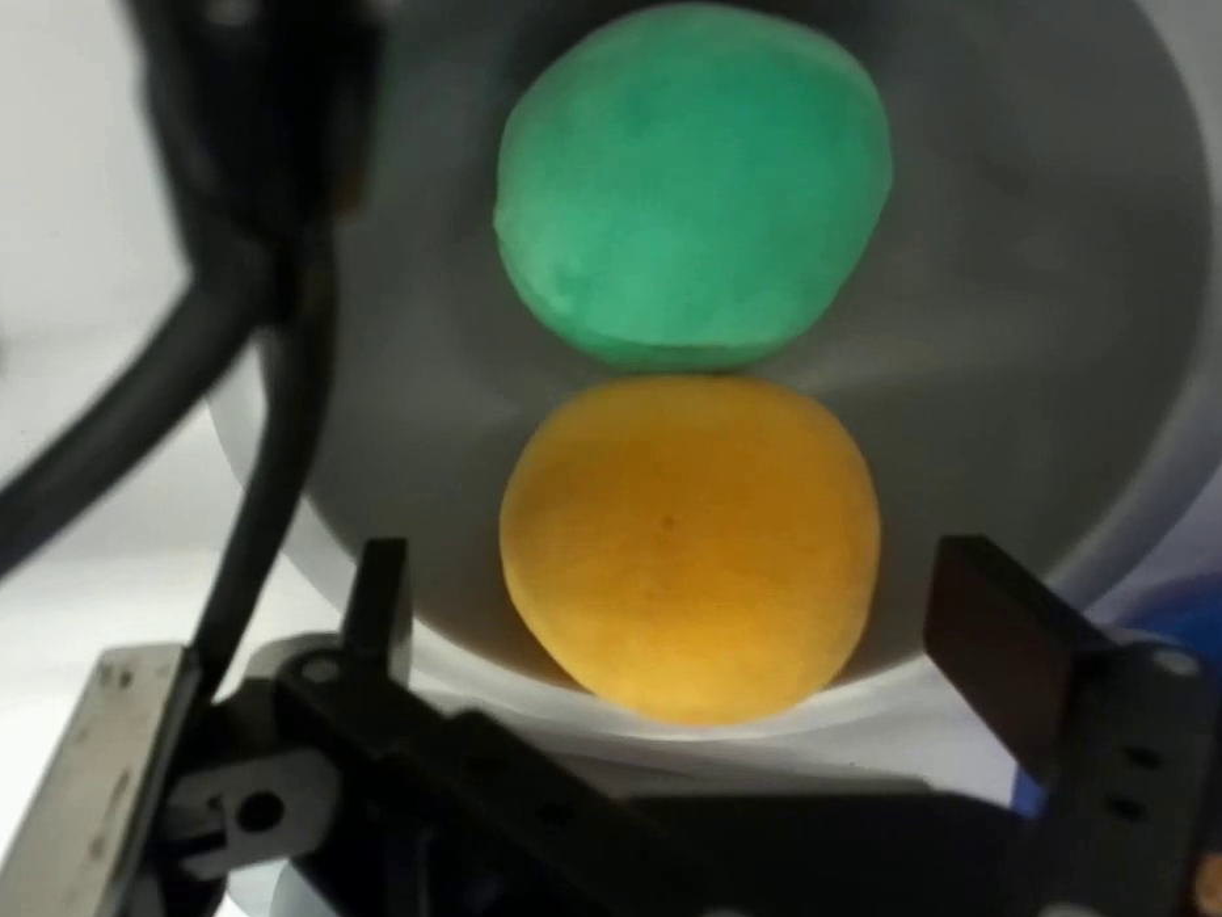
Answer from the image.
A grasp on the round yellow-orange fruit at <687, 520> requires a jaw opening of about 6 centimetres.
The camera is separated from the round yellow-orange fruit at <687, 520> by 15 centimetres.
